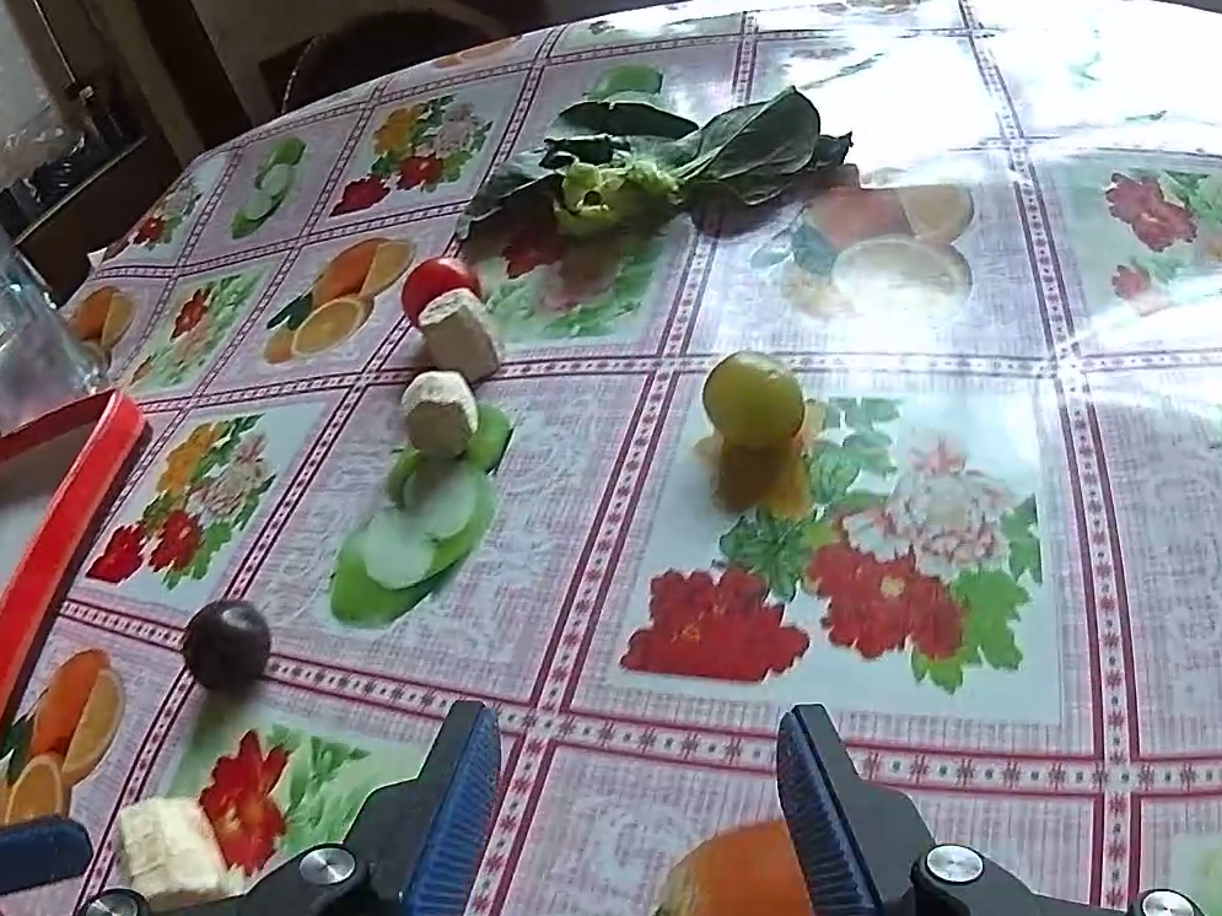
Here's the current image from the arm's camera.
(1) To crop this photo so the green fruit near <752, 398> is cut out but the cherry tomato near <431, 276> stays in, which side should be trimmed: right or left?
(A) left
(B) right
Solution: (B) right
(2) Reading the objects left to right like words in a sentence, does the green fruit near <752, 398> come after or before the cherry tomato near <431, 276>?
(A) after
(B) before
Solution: (A) after
